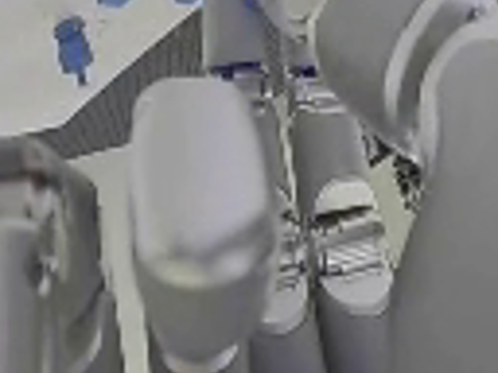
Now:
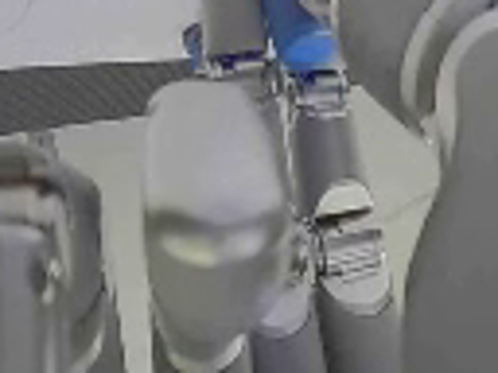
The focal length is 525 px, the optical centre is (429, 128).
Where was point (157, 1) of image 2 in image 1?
out of view
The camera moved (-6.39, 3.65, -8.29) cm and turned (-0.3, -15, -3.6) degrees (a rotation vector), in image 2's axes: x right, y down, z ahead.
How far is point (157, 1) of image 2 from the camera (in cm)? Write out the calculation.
Same point in image 1: out of view, so can't triangulate
Depth: about 24.7 cm
